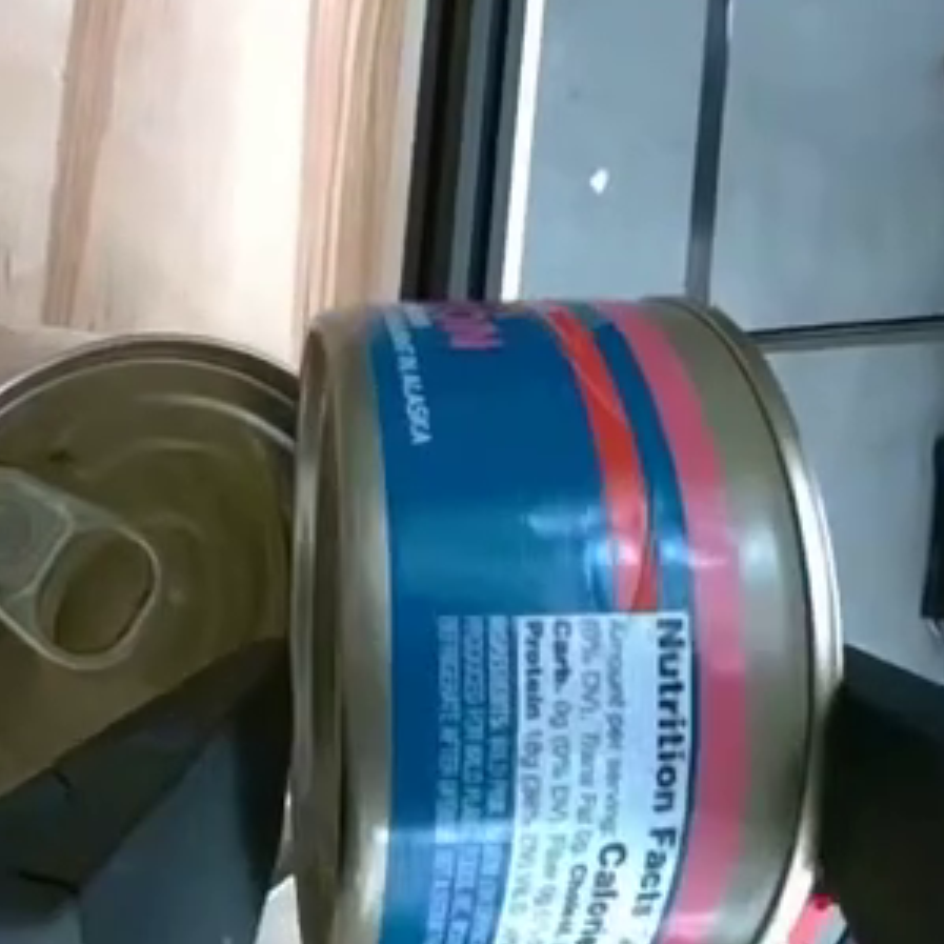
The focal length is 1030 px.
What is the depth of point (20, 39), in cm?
21.1
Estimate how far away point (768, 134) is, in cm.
190.6
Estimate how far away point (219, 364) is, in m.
0.152
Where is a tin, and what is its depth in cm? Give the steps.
Position in the image: (566, 610)
Edges: (295, 653), (838, 645)
Apparent span = sqrt((838 - 295)^2 + (653 - 645)^2) = 543 px
True span: about 5.0 cm
Depth = focal length * true span / apparent span = 1030 * 5.0 / 543 = 9.5 cm
